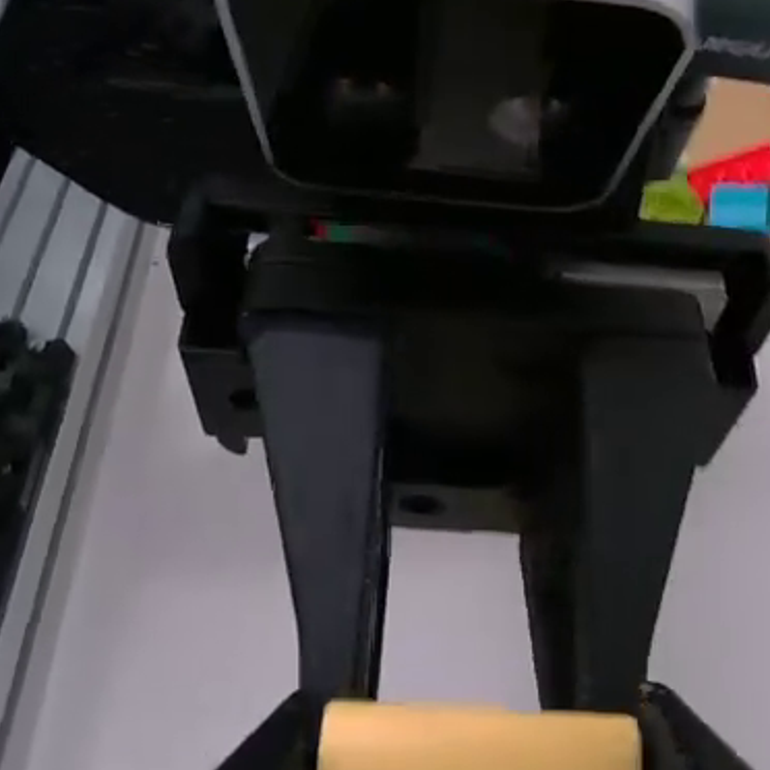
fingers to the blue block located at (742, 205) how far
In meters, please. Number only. 0.438
